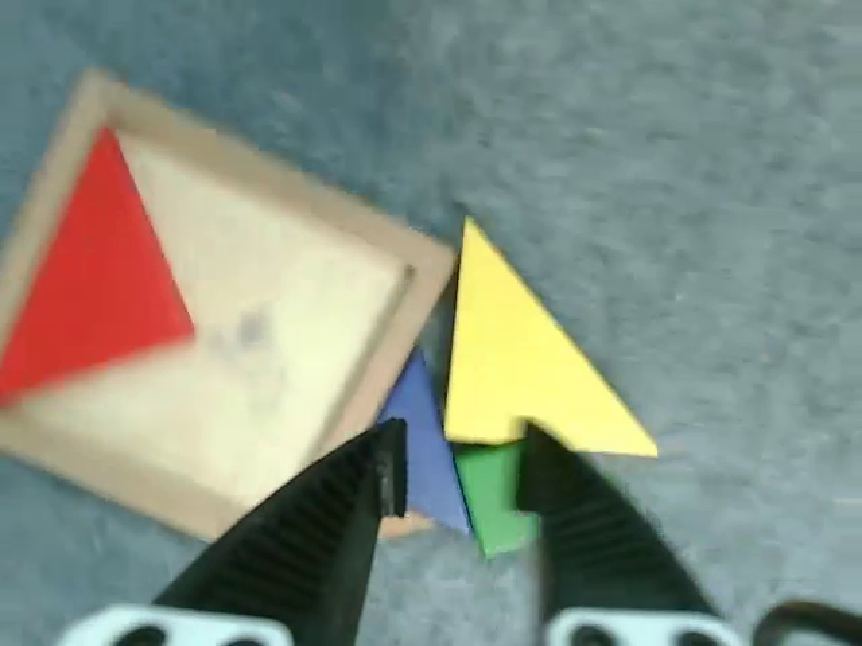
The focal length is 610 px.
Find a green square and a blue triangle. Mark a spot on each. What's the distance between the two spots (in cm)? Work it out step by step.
Green square: at (504, 530), depth ≈ 19.9 cm
Blue triangle: at (435, 497), depth ≈ 19.7 cm
Gap across the image ≈ 2.5 cm
Depth gap = 19.9 - 19.7 = 0.2 cm
Total distance = √(gap across the image² + depth gap²) = √(2.5² + 0.2²) = 2.5 cm
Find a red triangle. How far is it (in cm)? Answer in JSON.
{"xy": [103, 302], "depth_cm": 18.3}
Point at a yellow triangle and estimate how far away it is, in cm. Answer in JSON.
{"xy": [516, 369], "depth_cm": 18.5}
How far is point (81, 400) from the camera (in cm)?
19.5
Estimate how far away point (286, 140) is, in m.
0.19
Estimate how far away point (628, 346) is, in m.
0.20
